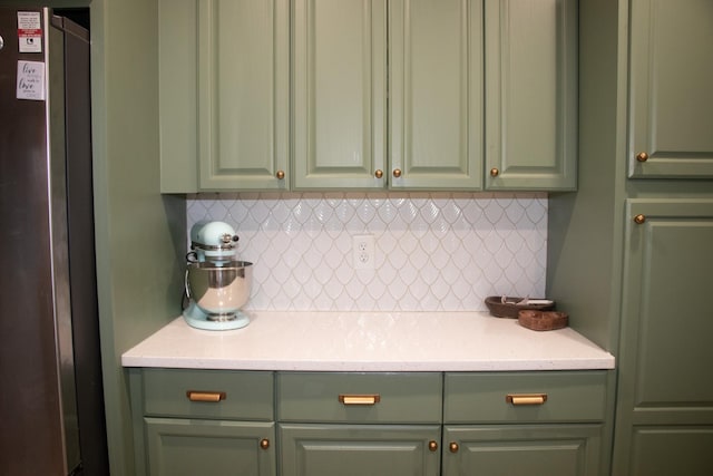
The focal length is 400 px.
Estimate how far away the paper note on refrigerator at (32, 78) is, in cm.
101.7
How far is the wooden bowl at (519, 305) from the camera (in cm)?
167.8
